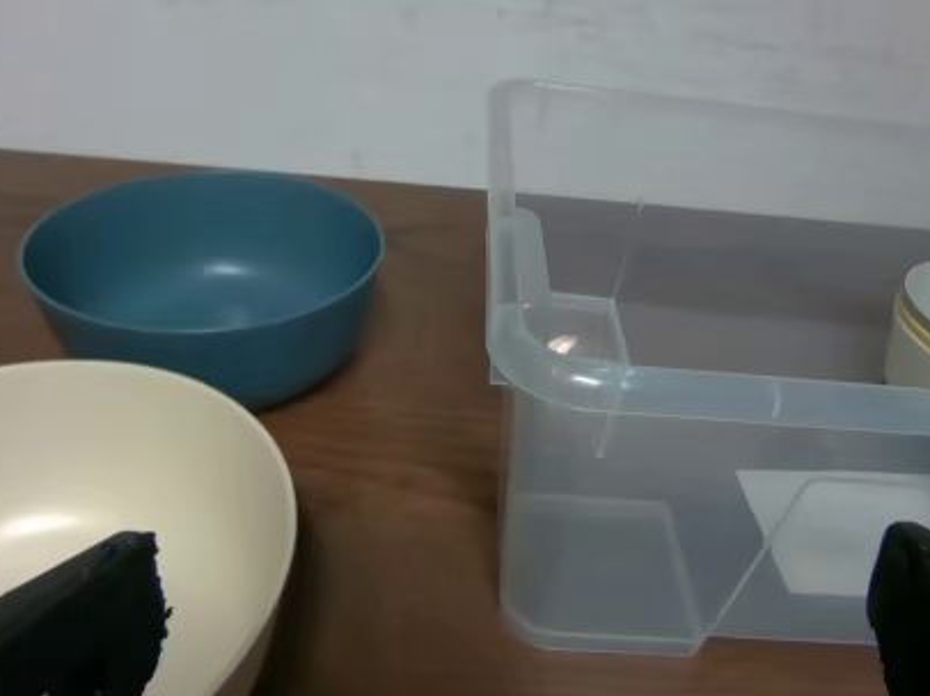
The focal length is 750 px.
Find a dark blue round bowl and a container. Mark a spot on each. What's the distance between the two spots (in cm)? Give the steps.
Dark blue round bowl: pixel (200, 271), depth ≈ 43.6 cm
Container: pixel (713, 232), depth ≈ 45.7 cm
Gap across the image ≈ 30.8 cm
Depth gap = 45.7 - 43.6 = 2.1 cm
Straight-line distance = √(gap across the image² + depth gap²) = √(30.8² + 2.1²) = 30.9 cm
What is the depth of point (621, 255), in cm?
46.1
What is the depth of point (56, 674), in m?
0.077
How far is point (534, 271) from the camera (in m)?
0.235
